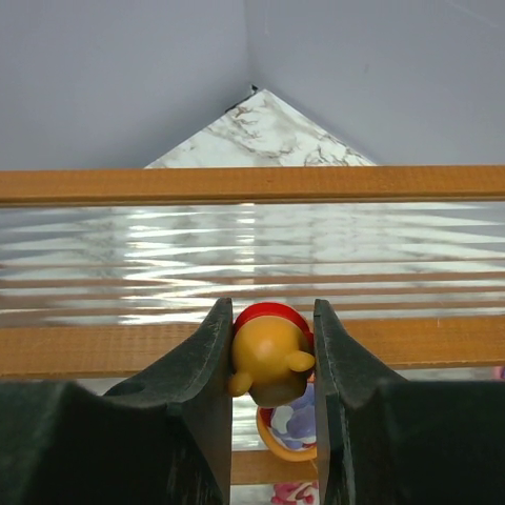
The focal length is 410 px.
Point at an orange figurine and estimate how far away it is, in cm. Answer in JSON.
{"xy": [271, 351], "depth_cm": 11.0}
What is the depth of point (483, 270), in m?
0.194
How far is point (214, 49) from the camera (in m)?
0.598
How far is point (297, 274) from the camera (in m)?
0.192
